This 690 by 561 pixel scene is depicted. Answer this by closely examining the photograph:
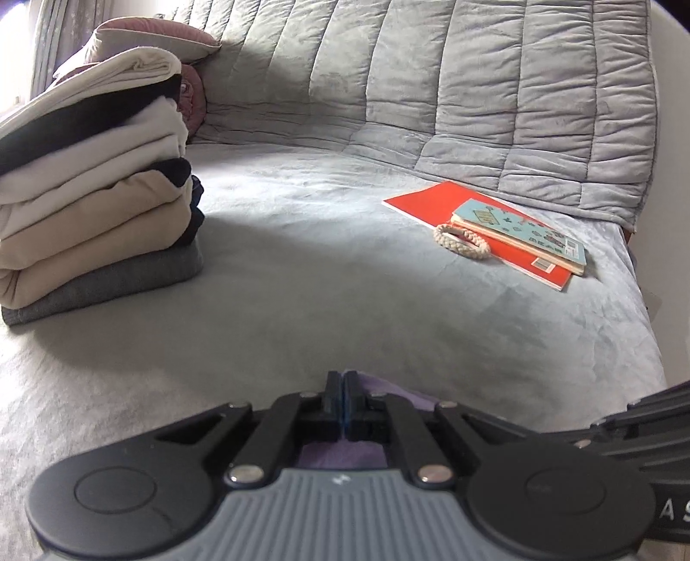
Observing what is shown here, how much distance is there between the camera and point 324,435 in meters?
0.09

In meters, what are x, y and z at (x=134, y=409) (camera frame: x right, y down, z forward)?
(-0.100, 0.051, 0.128)

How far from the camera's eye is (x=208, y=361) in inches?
6.41

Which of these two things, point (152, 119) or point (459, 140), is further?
point (459, 140)

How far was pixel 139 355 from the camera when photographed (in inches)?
6.27

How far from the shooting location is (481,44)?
0.38m

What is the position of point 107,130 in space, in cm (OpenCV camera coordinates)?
(-15.5, -11.5, 15.0)

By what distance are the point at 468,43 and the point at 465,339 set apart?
21.31 inches

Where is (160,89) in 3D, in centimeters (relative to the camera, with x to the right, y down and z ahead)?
(-12.0, -14.4, 15.6)

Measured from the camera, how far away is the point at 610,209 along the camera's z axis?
354mm

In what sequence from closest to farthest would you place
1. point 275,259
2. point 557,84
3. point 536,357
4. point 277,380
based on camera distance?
point 277,380 < point 536,357 < point 275,259 < point 557,84

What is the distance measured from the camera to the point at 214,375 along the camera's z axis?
0.509 feet

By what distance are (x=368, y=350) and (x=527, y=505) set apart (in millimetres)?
137

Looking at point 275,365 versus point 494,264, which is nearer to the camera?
point 275,365

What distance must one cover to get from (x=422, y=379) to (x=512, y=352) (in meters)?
0.07

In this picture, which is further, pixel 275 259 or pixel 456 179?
pixel 456 179

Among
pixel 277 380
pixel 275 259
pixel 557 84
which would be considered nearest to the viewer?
pixel 277 380

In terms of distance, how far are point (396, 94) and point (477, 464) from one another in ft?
2.01

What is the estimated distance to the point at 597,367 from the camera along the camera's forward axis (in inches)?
6.59

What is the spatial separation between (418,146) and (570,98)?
290mm

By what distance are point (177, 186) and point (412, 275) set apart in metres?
0.18

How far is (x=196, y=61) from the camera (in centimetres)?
68.5

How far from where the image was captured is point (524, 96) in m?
0.38
